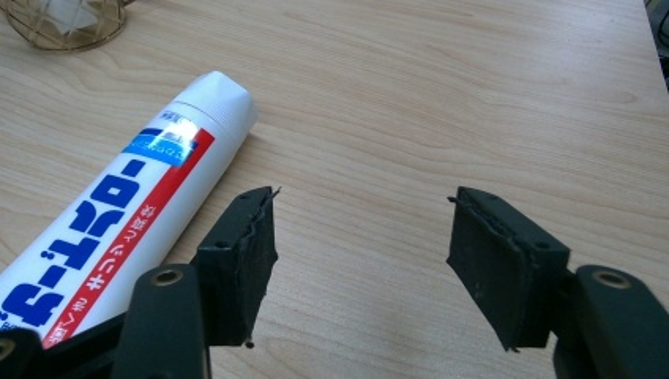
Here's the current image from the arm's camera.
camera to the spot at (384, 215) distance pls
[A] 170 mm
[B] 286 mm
[A] 170 mm

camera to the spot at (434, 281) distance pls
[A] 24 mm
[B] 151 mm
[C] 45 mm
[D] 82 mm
[B] 151 mm

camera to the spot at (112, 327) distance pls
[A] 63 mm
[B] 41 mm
[A] 63 mm

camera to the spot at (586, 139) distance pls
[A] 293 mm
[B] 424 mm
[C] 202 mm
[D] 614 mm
[C] 202 mm

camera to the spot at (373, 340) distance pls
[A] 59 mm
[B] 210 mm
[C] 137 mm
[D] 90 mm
[C] 137 mm

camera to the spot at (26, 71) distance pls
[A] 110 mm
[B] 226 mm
[B] 226 mm

